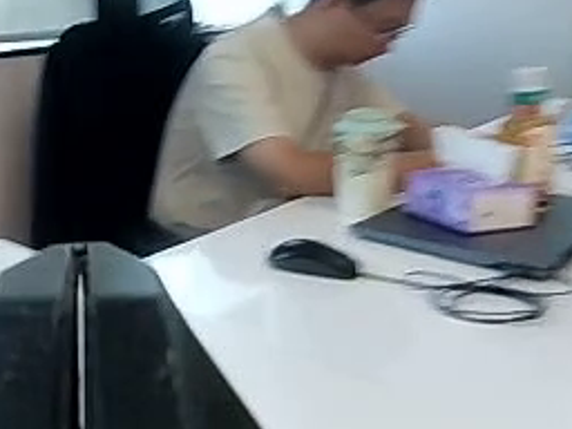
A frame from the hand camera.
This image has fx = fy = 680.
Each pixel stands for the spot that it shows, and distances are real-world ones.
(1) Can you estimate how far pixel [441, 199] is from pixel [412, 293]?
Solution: 20.9 cm.
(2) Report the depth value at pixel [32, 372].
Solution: 6.2 cm.
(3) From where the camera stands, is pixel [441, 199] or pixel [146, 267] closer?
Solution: Pixel [146, 267].
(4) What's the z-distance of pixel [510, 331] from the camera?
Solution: 74.8 cm.
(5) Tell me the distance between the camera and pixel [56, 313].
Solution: 7.0 cm.
